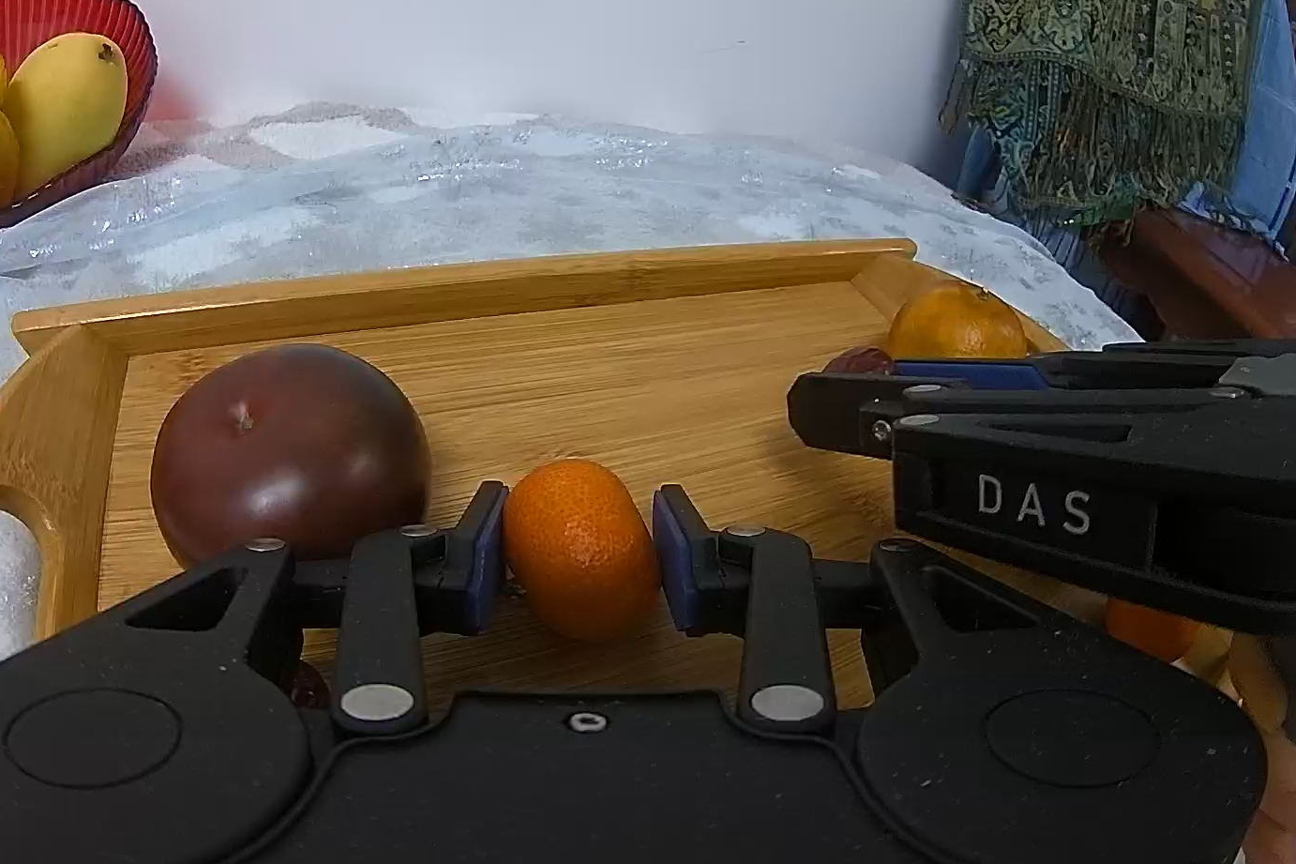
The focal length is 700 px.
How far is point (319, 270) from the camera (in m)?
0.274
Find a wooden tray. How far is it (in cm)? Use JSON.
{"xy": [496, 302], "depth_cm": 24.5}
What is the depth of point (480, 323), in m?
0.243
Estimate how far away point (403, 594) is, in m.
0.086
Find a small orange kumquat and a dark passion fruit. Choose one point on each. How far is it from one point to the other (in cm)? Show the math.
Small orange kumquat: at (582, 548), depth ≈ 12.4 cm
Dark passion fruit: at (290, 452), depth ≈ 13.0 cm
Gap in the image plane ≈ 6.0 cm
Depth gap = 13.0 - 12.4 = 0.6 cm
Total distance = √(gap in the image plane² + depth gap²) = √(6.0² + 0.6²) = 6.0 cm
